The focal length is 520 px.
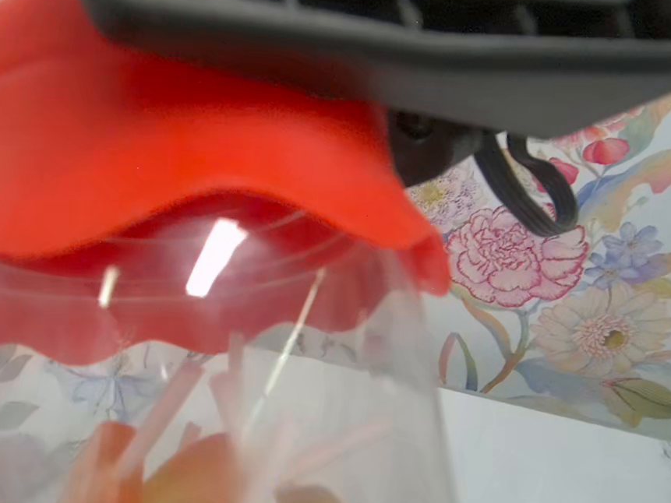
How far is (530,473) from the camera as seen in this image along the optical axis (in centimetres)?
59.3

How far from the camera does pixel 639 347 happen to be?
27.67 inches

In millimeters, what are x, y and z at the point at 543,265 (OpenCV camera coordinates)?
(240, 17, 721)

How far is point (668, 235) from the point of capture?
659mm

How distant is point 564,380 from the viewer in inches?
29.47

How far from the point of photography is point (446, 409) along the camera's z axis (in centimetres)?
69.2

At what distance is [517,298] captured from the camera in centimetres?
74.4

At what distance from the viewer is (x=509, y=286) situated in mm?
745

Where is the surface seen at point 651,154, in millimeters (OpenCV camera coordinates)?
(316, -95, 645)

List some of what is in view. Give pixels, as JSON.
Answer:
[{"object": "floppy red lid", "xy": [118, 142]}, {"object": "jar", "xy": [174, 448]}]

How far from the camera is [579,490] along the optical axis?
0.571m
